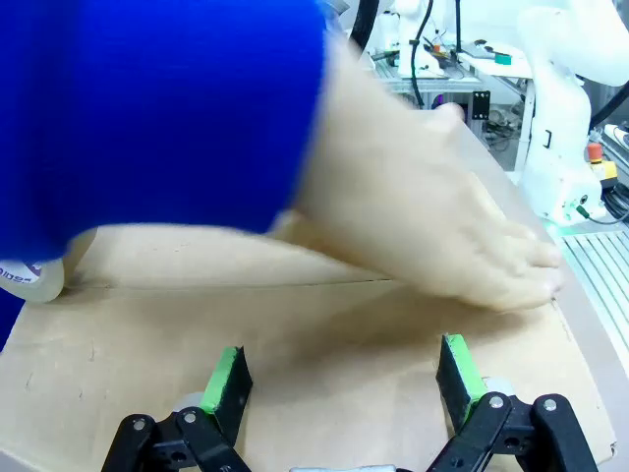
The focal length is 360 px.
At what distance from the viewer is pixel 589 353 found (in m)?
0.238

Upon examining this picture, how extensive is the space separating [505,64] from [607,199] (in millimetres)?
1227

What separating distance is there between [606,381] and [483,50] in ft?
6.763

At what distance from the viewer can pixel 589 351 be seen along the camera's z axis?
23.9cm

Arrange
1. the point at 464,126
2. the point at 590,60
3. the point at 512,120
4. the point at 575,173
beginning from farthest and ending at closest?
the point at 512,120, the point at 464,126, the point at 575,173, the point at 590,60

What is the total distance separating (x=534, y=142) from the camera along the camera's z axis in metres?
0.557

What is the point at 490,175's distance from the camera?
471 millimetres

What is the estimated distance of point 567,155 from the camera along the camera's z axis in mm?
510

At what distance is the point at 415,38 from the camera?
1.365 m

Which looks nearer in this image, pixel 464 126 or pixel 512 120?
pixel 464 126

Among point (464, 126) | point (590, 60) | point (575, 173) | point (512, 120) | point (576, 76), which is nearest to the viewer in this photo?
point (590, 60)

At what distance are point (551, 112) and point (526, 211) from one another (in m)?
0.248

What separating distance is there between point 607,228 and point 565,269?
0.380m

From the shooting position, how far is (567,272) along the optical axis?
0.316 metres

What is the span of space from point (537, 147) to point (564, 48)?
19.4 cm

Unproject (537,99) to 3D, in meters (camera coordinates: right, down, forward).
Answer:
(0.401, -0.255, 0.520)

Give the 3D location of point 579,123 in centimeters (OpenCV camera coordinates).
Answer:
(46.1, -20.5, 47.5)

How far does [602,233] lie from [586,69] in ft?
1.039

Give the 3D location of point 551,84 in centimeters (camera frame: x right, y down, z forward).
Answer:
(40.7, -27.0, 47.4)

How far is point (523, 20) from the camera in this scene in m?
0.474

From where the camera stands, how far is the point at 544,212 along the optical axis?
1.894 feet
